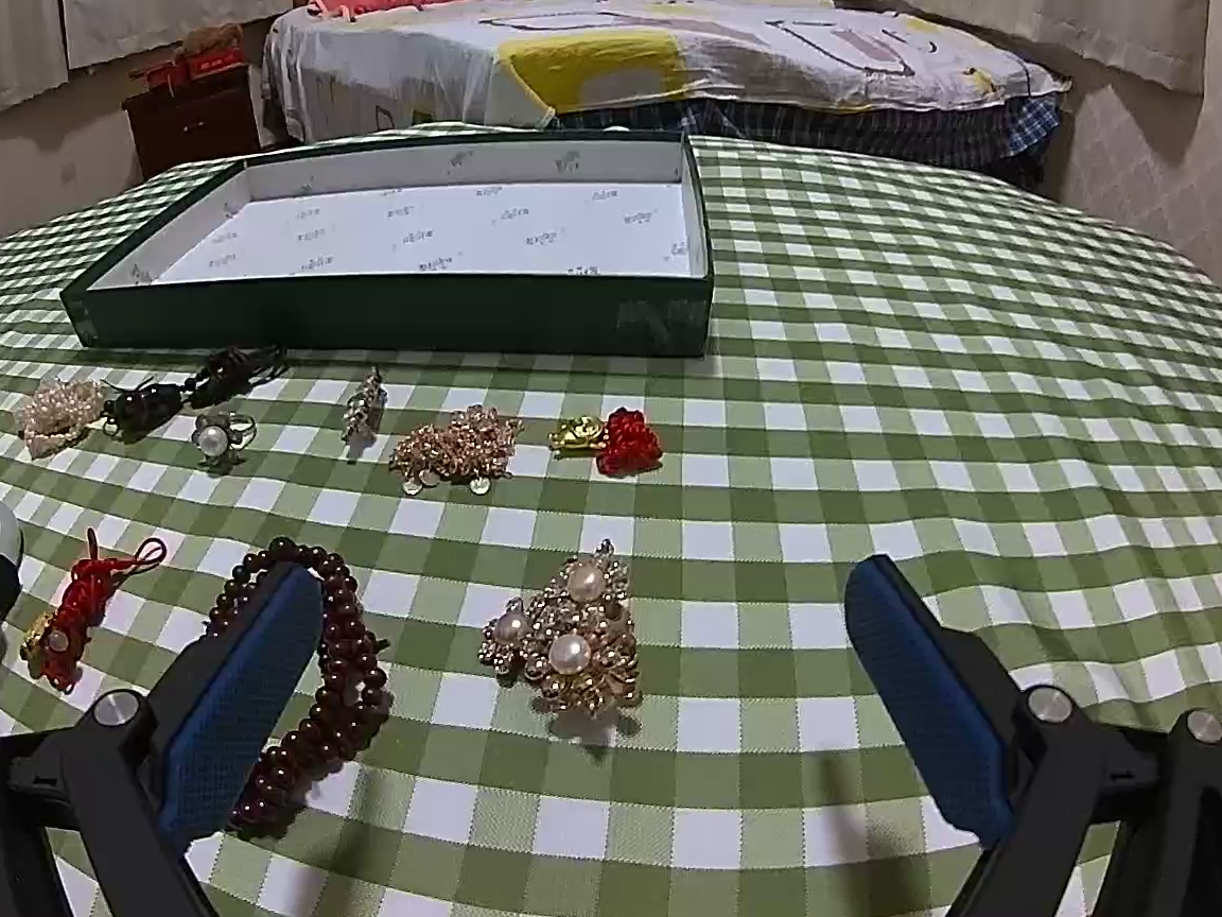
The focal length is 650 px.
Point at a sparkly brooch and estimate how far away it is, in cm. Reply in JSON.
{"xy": [568, 636], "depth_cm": 13.7}
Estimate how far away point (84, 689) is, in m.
0.133
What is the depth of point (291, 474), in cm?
20.7
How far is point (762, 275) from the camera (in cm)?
31.0
